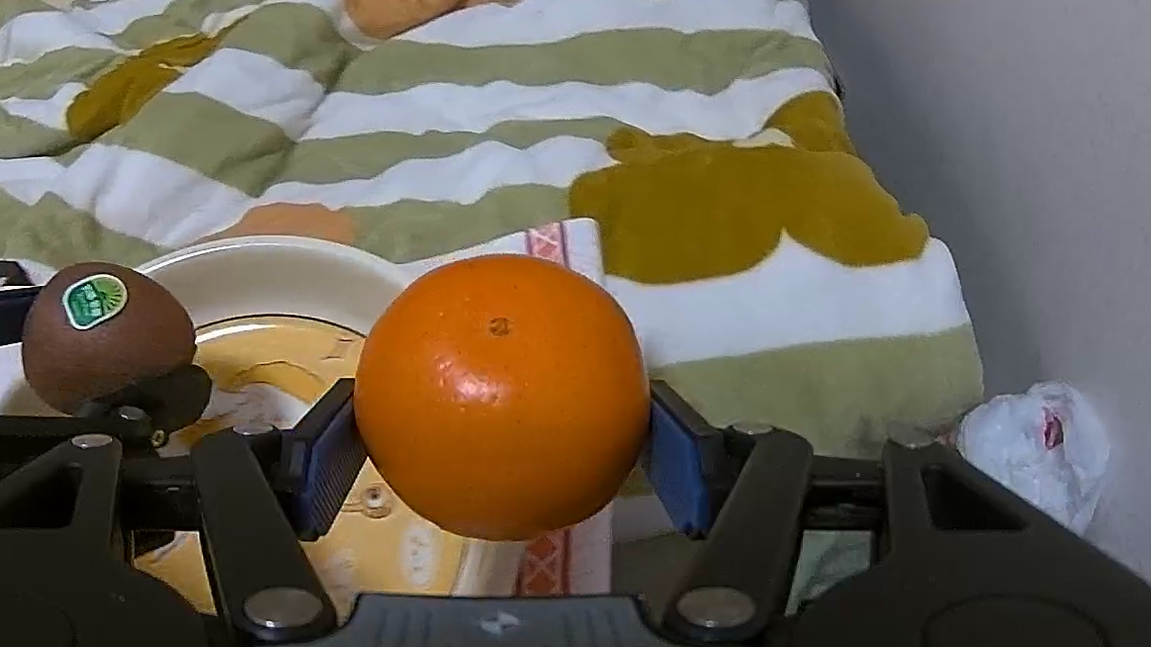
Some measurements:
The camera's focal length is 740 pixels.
### Check whether the orange measures more than 3 cm from side to side.
yes

### Tell me which of the kiwi and the white plastic bag sits nearer to the lens.
The kiwi is closer to the camera.

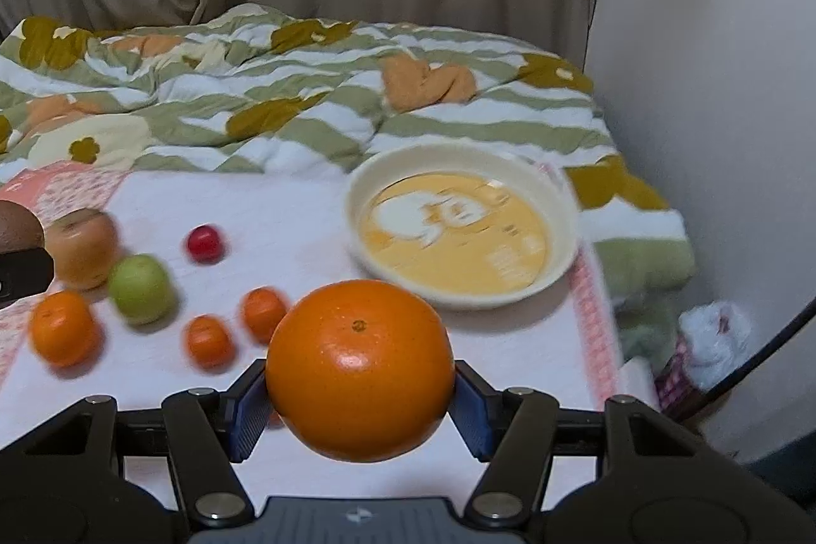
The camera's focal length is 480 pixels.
### Check whether the large orange seen at <358, 360> measures more than 2 cm from side to side.
yes

### Tell me which of the cream oval dish and the large orange seen at <358, 360> sits nearer to the lens.
The large orange is closer to the camera.

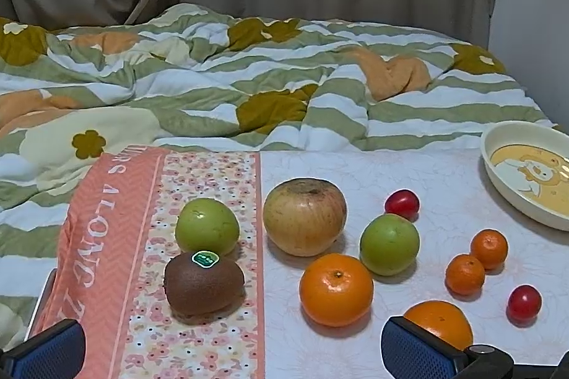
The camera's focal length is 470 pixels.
### Check whether the brown kiwi measures more than 15 cm from side to side.
no

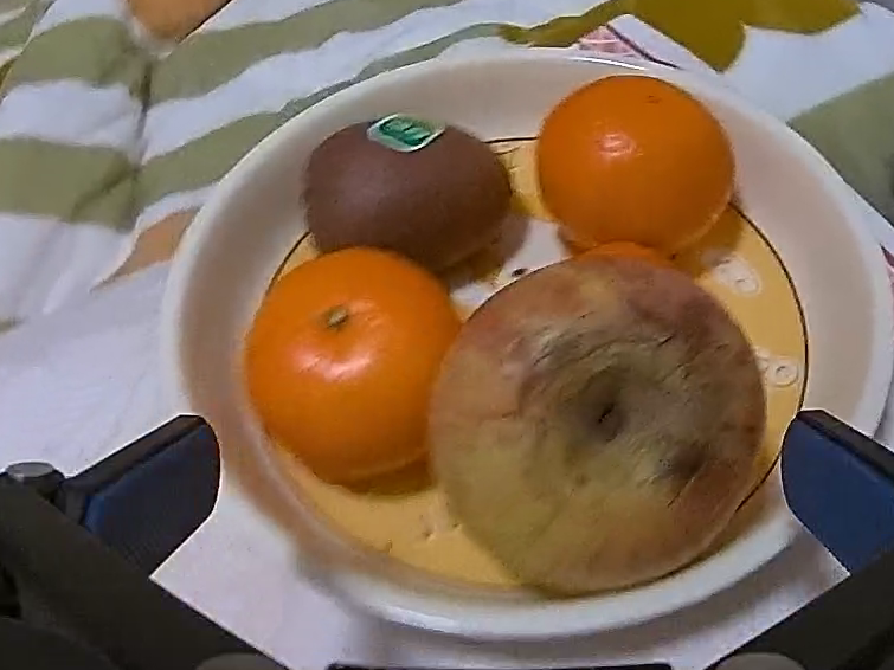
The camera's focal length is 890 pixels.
### Check whether the brownish apple measures more than 10 cm from side to side.
no

